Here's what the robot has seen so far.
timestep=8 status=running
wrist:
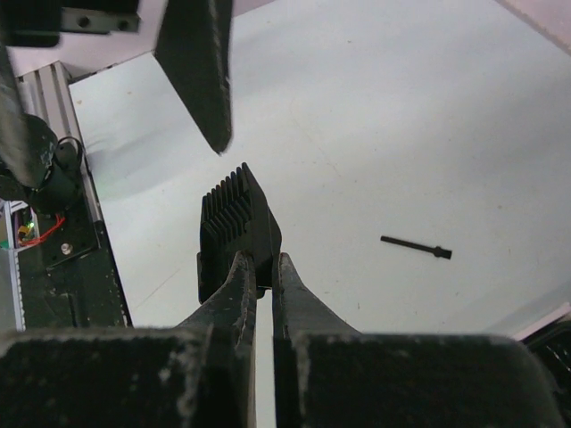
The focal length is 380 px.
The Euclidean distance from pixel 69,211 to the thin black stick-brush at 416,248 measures 0.451 m.
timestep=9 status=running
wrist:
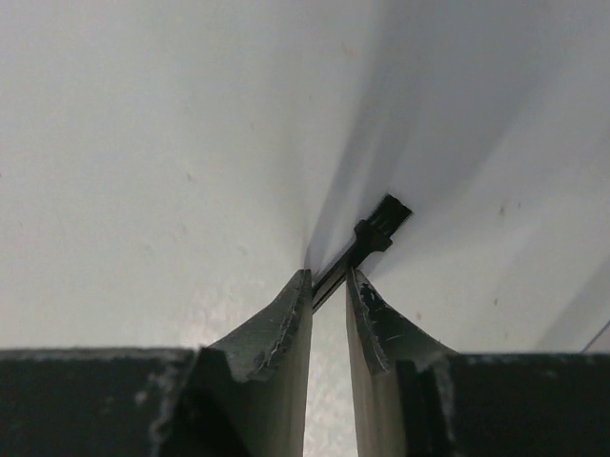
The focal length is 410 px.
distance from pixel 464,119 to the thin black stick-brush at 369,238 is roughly 0.049 m
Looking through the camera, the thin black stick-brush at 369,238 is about 0.140 m away.
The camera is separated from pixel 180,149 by 0.135 m.
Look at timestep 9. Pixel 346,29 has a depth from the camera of 0.114 m.
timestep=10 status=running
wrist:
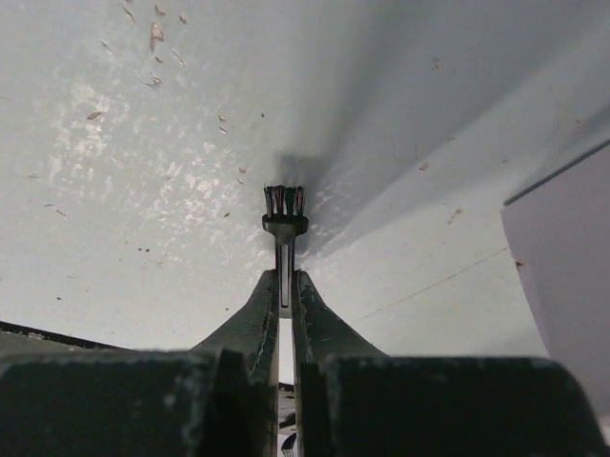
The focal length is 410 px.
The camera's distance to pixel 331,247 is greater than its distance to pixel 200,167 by 0.032 m.
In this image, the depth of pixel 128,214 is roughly 0.131 m.
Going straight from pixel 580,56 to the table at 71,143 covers 0.123 m.
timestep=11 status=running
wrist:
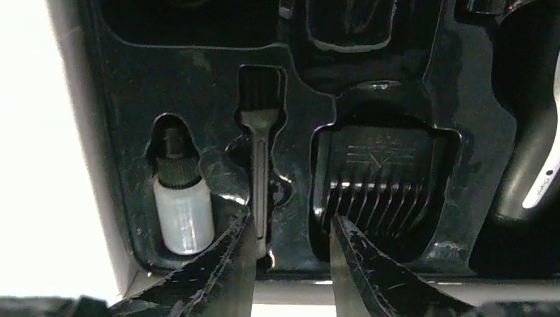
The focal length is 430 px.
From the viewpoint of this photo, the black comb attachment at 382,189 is 0.167 m away.
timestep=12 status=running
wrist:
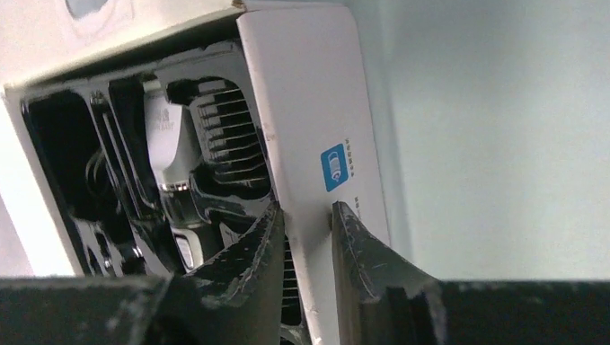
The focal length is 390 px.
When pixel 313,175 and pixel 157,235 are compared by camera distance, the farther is pixel 157,235.
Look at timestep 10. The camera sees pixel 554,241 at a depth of 0.111 m.
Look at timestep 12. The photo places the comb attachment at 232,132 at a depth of 0.156 m.
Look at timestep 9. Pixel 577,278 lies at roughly 0.138 m from the camera.
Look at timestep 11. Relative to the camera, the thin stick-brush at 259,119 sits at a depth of 0.146 m.
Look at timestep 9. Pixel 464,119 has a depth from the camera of 0.120 m.
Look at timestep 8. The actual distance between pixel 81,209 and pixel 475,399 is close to 0.560 m.
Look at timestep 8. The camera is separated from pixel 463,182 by 0.490 m.
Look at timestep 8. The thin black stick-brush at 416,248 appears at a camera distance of 0.452 m.
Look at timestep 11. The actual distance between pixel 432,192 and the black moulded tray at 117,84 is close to 0.119 m.
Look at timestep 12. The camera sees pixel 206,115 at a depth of 0.165 m.
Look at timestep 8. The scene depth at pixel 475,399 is 0.031 m.
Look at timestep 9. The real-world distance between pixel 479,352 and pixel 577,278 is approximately 0.045 m.
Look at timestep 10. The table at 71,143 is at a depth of 0.107 m.
